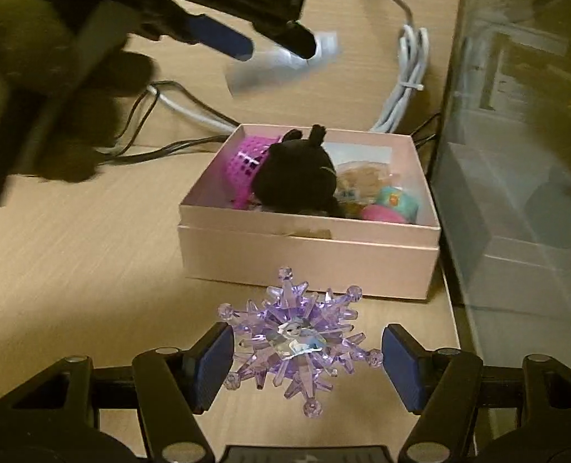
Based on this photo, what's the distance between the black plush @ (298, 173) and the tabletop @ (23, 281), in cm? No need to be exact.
Somewhere around 26 centimetres.
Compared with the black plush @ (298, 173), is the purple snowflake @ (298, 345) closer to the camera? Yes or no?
yes
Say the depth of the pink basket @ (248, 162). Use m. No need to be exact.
0.39 metres.
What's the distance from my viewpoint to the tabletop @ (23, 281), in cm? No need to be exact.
It's 31 centimetres away.
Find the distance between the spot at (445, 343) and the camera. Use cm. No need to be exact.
Its depth is about 28 centimetres.
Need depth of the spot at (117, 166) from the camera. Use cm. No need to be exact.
Looks like 51 centimetres.
